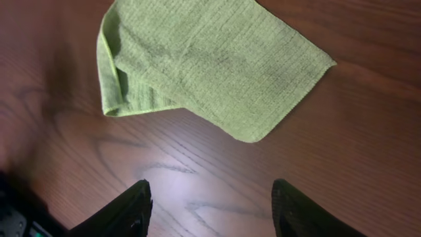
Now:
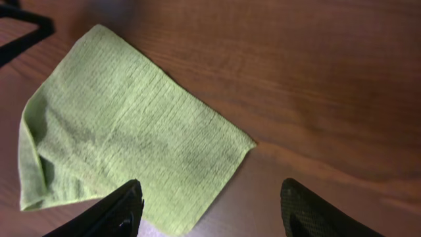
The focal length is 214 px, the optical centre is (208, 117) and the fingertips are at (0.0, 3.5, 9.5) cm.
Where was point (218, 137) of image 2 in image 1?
[298, 55]
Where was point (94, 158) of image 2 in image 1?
[172, 70]
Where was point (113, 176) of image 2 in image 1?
[191, 86]
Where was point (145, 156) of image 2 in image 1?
[224, 68]
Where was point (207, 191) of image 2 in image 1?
[287, 100]
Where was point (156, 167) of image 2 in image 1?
[236, 78]
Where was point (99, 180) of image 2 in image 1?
[177, 89]
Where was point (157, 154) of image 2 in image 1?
[236, 67]
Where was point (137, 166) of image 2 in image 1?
[216, 77]
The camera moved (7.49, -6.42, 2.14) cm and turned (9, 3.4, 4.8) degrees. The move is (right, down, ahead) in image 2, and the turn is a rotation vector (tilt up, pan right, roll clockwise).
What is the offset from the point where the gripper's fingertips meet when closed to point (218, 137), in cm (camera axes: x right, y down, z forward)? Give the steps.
In image 1: (298, 55)
Lens distortion: small
Corrected for the turn = (298, 55) rotated by (-9, -3.4, -4.8) degrees = (277, 85)
Shift in x = 277 - 218 = 59 px
Pixels from centre = 277 - 208 = 69 px
Depth = (focal length · move right - pixels from centre · move ahead) / shift = (214 · 7.49 - 69 · 2.14) / 59 = (1602.86 - 147.66) / 59 = 1455.2 / 59 = 24.7 cm
Right of the camera = (x - centre x) · depth / focal length = (218 - 208) · 24.7 / 214 = 1.2 cm
Down from the camera = (y - centre y) · depth / focal length = (137 - 117) · 24.7 / 214 = 2.3 cm
Offset = (right, down, depth) - fingertips = (1.2, 2.3, 24.7) - (0.0, 3.5, 9.5) = (1.2, -1.2, 15.2) cm
Between the fingers? no
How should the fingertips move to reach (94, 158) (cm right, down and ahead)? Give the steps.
In image 1: (172, 70)
Lens distortion: small
Corrected for the turn = (172, 70) rotated by (-9, -3.4, -4.8) degrees = (157, 108)
Shift in x = 157 - 94 = 63 px
Pixels from centre = 157 - 208 = -51 px
Depth = (focal length · move right - pixels from centre · move ahead) / shift = (214 · 7.49 - (-51) · 2.14) / 63 = (1602.86 - (-109.14)) / 63 = 1712 / 63 = 27.2 cm
Right of the camera ≈ -14.7 cm
Down from the camera ≈ 5.2 cm
Offset = (right, down, depth) - fingertips = (-14.7, 5.2, 27.2) - (0.0, 3.5, 9.5) = (-14.7, 1.7, 17.7) cm
Between the fingers? no
